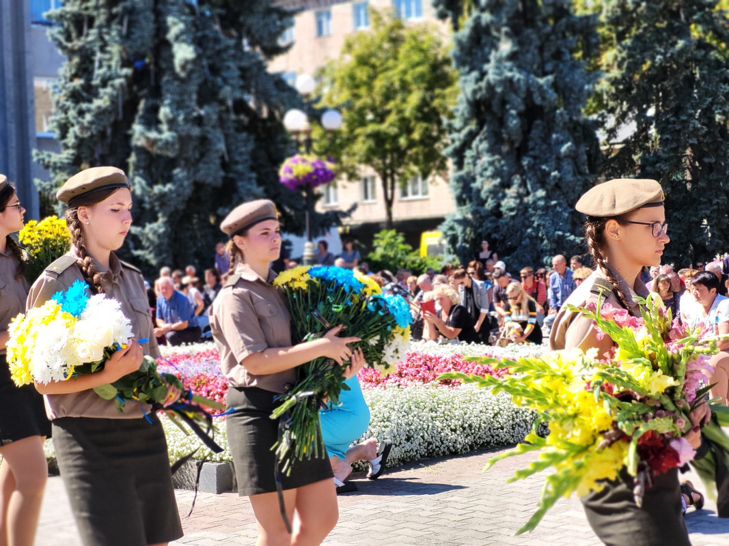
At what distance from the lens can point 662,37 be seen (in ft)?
70.7

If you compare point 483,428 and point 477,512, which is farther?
point 483,428

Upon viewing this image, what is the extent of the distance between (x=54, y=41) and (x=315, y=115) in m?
7.55

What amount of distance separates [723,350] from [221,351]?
4815 mm

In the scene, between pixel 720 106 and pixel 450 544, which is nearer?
pixel 450 544

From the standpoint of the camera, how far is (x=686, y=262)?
61.5ft

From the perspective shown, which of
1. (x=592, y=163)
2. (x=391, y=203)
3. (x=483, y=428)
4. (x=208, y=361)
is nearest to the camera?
(x=483, y=428)

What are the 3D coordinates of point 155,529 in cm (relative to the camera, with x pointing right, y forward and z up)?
(-86, 369, -106)

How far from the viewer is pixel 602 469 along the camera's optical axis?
115 inches

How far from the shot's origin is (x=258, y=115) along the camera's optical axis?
26.4 meters

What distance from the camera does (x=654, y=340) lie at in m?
3.17

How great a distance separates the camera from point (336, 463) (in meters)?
7.10

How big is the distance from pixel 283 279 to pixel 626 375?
1.74 metres

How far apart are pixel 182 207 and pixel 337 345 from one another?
68.2 ft

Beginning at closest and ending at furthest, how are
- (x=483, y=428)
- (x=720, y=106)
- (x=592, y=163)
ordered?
(x=483, y=428)
(x=720, y=106)
(x=592, y=163)

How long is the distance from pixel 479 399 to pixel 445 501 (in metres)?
2.79

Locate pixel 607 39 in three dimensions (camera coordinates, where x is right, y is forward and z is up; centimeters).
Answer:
(691, 2547, 663)

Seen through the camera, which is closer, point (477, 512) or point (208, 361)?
point (477, 512)

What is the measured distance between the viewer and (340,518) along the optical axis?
21.1 ft

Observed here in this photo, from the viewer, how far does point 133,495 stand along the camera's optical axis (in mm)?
3605

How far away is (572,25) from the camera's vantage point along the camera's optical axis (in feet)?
76.5

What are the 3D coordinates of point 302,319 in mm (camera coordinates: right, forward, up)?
(-289, 4164, -217)

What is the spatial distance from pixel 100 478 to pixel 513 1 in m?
21.6
